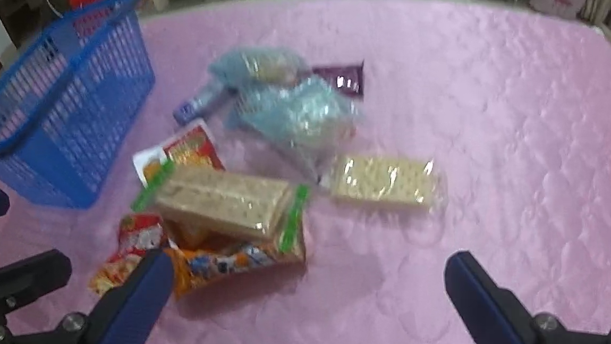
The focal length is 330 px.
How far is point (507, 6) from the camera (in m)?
1.265
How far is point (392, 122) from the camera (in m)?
0.304
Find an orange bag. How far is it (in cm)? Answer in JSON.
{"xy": [232, 260], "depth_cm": 20.7}
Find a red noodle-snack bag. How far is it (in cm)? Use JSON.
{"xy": [132, 245], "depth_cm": 23.7}
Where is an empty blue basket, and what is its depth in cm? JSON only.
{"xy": [64, 115], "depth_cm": 21.4}
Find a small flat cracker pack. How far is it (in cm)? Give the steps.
Location: (383, 184)
Opposite edges: (323, 177), (446, 186)
Apparent size = √((446 - 323)² + (186 - 177)²) = 123 px
True size ≈ 10.4 cm
Depth = focal length × true size / apparent size = 330 × 10.4 / 123 = 27.9 cm
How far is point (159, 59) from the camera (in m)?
0.429
